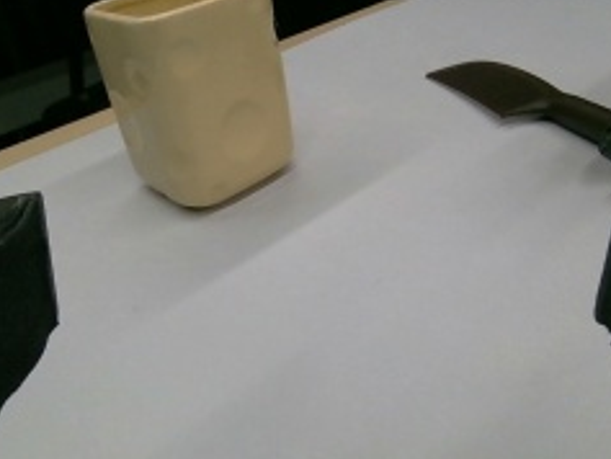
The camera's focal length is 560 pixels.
In camera coordinates, the point at 210,140 has a depth of 288mm.
Looking through the camera, the black slotted spatula at 514,96 is about 376mm away.
In this image, the depth of the cream square cup at 189,83 is roughly 269mm.
The point at 83,385 is at a depth of 218mm.
The image puts the point at 16,238 at a depth of 75mm.
The 3D distance between the cream square cup at 189,83 and the black slotted spatula at 514,96 comes to 225mm.
The range from the camera to the point at 145,246 is 293mm.
